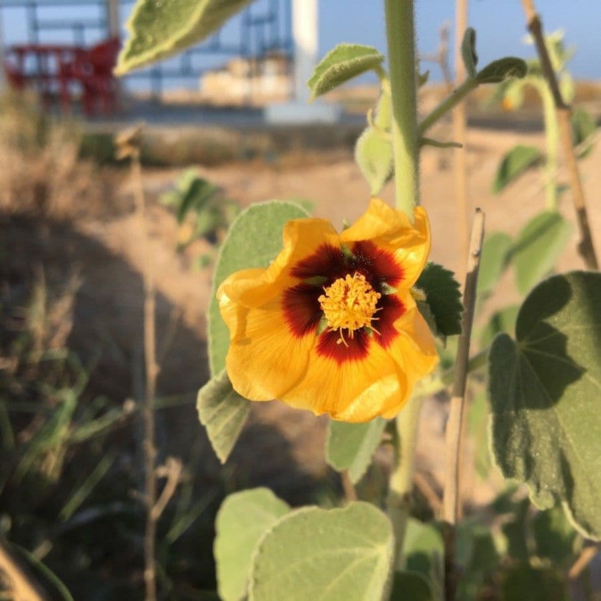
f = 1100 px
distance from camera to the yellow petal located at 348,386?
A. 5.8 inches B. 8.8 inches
B.

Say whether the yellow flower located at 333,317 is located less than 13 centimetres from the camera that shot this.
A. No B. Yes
A.

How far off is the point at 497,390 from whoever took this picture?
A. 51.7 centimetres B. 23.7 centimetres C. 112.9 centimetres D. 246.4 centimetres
B.

